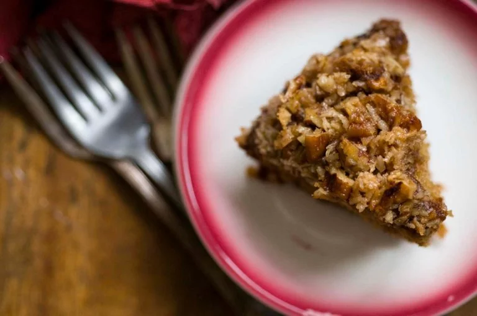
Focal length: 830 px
[request] Determine the physical width of the triangular cake slice seen at (354,135).
[reply] ~8.8 cm
[request] Let me check the distance from the fork seen at (95,105) to the triangular cake slice seen at (354,135).
[reply] ~14.9 cm
[request] Which one's further back, the triangular cake slice seen at (354,135) or the fork seen at (95,105)?
[reply] The fork
